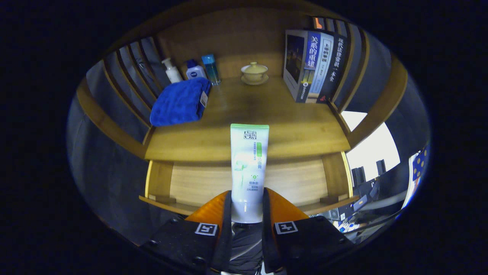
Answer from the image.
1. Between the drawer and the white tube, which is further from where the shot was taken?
The drawer
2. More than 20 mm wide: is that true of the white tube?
Yes
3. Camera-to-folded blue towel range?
309 mm
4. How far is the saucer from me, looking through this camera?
387 mm
